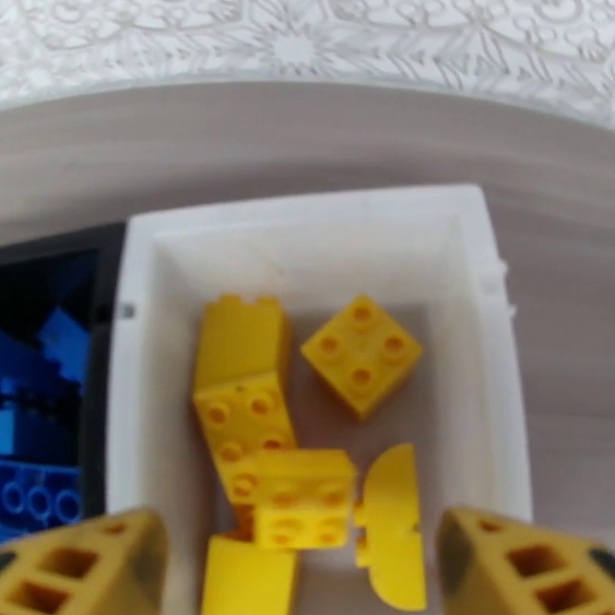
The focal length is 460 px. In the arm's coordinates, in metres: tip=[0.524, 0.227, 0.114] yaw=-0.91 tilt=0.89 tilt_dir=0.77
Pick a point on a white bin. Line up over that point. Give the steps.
White bin: pixel (311, 208)
Going straight down, the gripper lands at: (338, 519)
Error right in the picture ≈ -0.003 m
Error up in the picture ≈ 0.096 m
Picture right, in the arm's axes = (cos(yaw), sin(yaw)) = (cos(-0.91), sin(-0.91)) = (0.614, -0.790)
Picture up, in the arm's axes = (-sin(yaw), cos(yaw)) = (0.790, 0.614)
Move = error right * picture right + error up * picture up = -0.003 * (0.614, -0.790) + 0.096 * (0.790, 0.614) = (0.074, 0.061) m
Target = tip + move = (0.524, 0.227) + (0.074, 0.061) = (0.598, 0.288) m
Length of the move = sqrt(0.074^2 + 0.061^2) = 0.096 m
Already lined up (within 0.02 m)? 0.096 >= 0.02, so no
